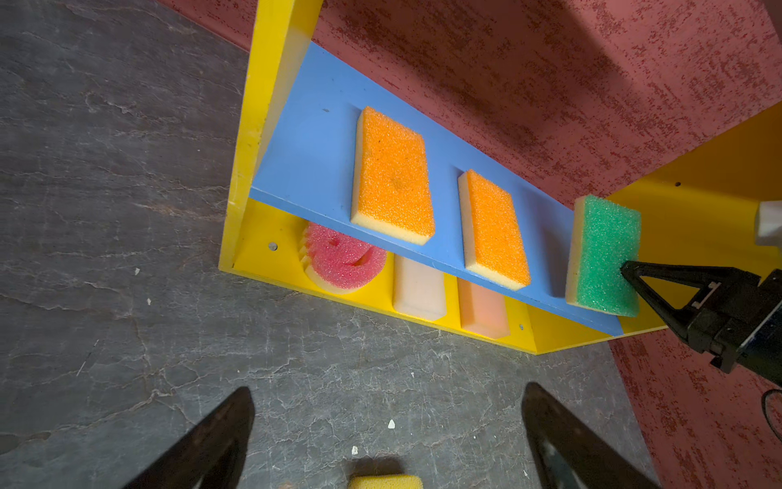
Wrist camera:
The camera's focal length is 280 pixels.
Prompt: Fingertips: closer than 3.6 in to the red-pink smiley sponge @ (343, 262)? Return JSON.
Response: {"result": false}

